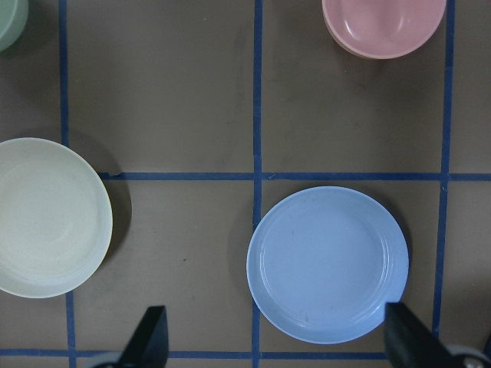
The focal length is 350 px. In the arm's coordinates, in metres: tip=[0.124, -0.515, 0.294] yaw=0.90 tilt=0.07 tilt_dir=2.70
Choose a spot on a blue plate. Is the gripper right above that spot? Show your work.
Blue plate: at (327, 261)
Spot straight below the gripper: (261, 225)
Gap right in the image ≈ 0.087 m
Gap up in the image ≈ -0.051 m
Image right, in the arm's axes = (cos(yaw), sin(yaw)) = (cos(0.90), sin(0.90)) = (0.622, 0.783)
Image up, in the arm's axes = (-sin(yaw), cos(yaw)) = (-0.783, 0.622)
Move = gap right * image right + gap up * image up = 0.087 * (0.622, 0.783) + (-0.051) * (-0.783, 0.622) = (0.094, 0.036) m
New position = tip + move = (0.124, -0.515) + (0.094, 0.036) = (0.218, -0.479) m
Distance to move = sqrt(0.094^2 + 0.036^2) = 0.101 m
Lined up (within 0.02 m)? 0.101 >= 0.02, so no
